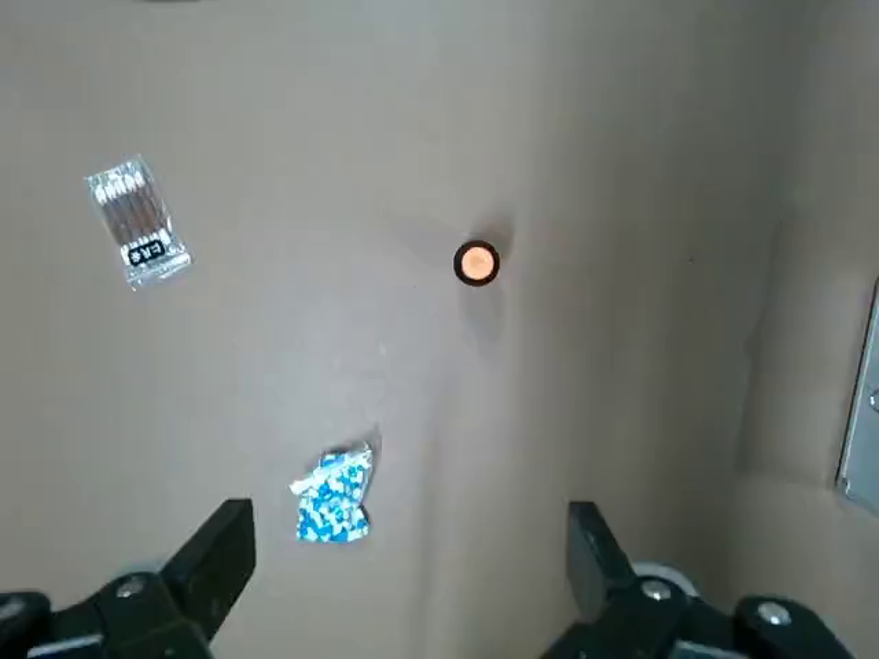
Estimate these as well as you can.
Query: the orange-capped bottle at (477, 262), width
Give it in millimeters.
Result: Around 44 millimeters, I'd say.
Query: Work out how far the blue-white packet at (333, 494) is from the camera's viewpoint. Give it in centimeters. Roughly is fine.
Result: Its depth is about 61 centimeters.
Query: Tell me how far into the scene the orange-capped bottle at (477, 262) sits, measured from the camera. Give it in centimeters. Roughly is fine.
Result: That's 49 centimeters.
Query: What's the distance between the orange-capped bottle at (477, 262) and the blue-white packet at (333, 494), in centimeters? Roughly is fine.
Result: 32 centimeters or so.
